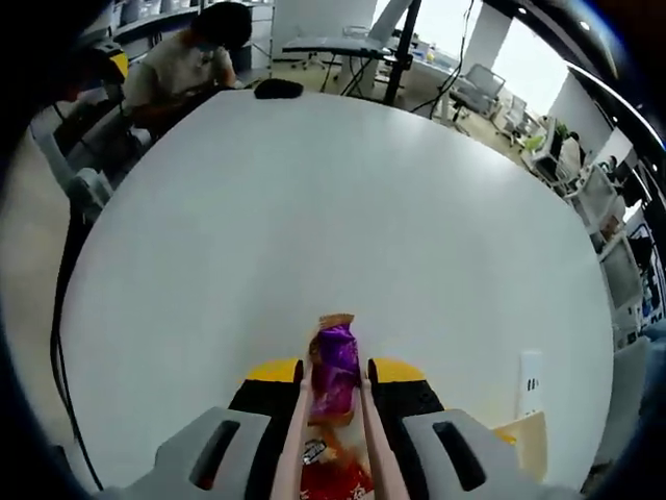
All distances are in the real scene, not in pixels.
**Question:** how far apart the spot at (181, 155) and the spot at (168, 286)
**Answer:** Approximately 20.5 cm.

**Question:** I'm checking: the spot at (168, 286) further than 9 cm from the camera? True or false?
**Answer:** true

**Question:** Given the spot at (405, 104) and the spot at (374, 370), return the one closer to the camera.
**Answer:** The spot at (374, 370) sits closer.

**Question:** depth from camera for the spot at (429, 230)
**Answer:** Looks like 21.9 cm.

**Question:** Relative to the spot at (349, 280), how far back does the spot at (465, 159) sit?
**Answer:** Just about 13.8 cm.

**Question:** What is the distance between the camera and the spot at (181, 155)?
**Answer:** The depth is 23.4 cm.

